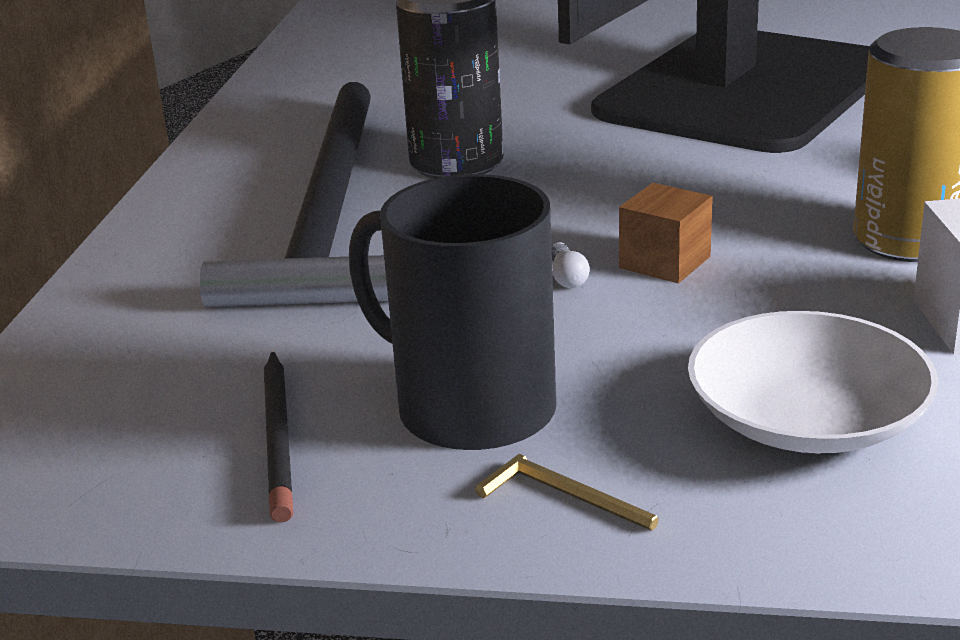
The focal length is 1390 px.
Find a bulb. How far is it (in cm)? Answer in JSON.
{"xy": [568, 266], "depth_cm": 79.0}
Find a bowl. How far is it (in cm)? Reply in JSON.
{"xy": [812, 380], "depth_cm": 69.6}
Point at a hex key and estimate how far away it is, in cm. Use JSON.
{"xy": [567, 488], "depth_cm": 62.7}
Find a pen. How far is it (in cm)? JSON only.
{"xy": [277, 441], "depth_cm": 66.2}
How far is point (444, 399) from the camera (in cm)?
65.5
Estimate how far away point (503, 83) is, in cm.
111.1
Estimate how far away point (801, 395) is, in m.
0.68
